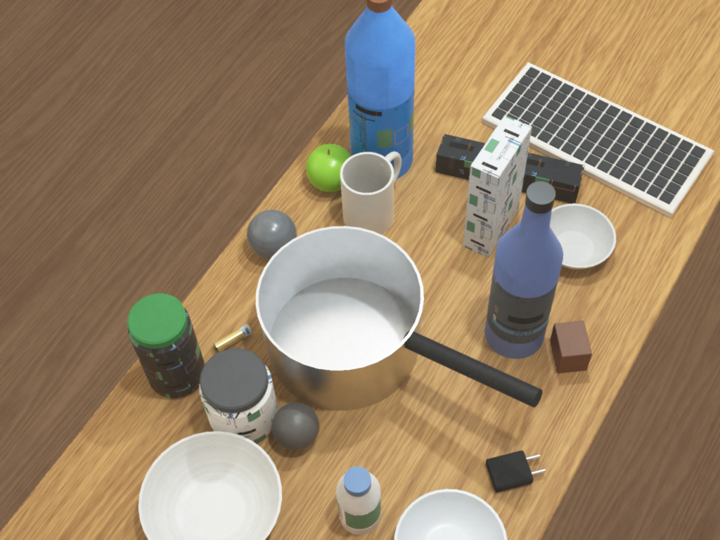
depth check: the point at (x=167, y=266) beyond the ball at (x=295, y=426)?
Yes
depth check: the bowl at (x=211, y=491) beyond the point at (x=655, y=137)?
No
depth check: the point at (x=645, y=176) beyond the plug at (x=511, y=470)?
Yes
